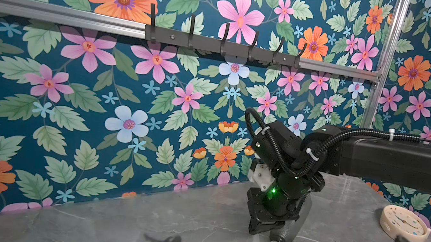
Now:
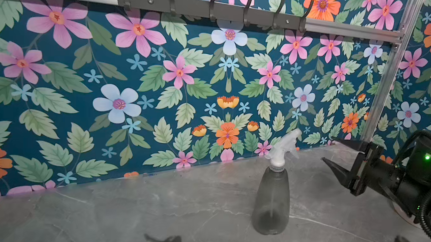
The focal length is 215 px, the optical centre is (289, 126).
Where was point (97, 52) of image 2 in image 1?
[117, 77]
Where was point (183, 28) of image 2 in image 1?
[195, 61]
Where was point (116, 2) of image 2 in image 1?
[144, 36]
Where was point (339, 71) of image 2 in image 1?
[327, 104]
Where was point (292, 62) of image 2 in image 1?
[287, 93]
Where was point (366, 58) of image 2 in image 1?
[350, 93]
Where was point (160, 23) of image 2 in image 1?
[176, 55]
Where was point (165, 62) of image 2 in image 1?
[176, 88]
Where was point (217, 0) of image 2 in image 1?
[227, 39]
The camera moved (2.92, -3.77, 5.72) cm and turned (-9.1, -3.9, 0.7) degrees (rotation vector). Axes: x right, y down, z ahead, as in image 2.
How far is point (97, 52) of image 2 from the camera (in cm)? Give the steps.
In image 1: (117, 77)
Lens distortion: small
Without the rotation = (117, 77) rotated by (9.1, 3.9, -0.7) degrees = (132, 45)
Shift in x = 132 - 97 = 35 px
Pixels from centre = 132 - 289 = -157 px
Depth = (focal length * move right - pixels from centre * move ahead) / shift = (215 * 2.92 - (-157) * 5.72) / 35 = (627.8 - (-898.04)) / 35 = 1525.84 / 35 = 43.6 cm
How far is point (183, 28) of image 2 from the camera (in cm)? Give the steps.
In image 1: (195, 61)
Lens distortion: small, but non-square pixels can throw off triangulation
Depth by eye: about 47.9 cm
